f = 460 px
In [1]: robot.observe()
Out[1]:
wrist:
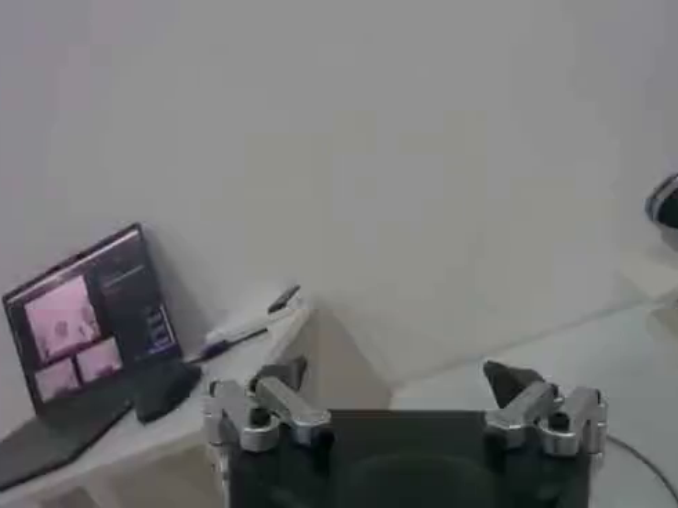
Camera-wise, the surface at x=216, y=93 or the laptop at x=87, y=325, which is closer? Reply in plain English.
The surface at x=216, y=93 sits closer.

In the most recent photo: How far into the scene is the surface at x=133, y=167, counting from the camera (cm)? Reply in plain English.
It's 84.0 centimeters away.

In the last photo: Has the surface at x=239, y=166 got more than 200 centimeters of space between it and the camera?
No

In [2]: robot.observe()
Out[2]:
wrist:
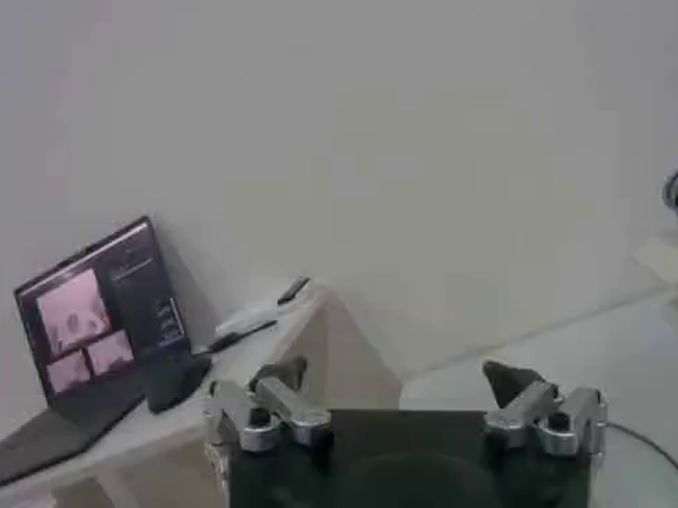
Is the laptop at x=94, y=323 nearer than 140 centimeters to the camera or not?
Yes

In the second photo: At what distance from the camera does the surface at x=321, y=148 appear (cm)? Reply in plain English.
Around 72.0 centimeters.

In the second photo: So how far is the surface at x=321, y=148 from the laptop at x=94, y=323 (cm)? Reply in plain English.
About 57.1 centimeters, straight-line.

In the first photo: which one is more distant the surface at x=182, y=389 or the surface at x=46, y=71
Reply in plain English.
It would be the surface at x=46, y=71.

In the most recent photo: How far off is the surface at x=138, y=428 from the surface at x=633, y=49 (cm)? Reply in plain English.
About 77.4 centimeters apart.

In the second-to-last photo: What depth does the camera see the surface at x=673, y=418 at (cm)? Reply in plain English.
42.6 centimeters, roughly.

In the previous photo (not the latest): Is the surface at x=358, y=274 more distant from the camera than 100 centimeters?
No

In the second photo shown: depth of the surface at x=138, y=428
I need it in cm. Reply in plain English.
Estimated at 57.0 centimeters.

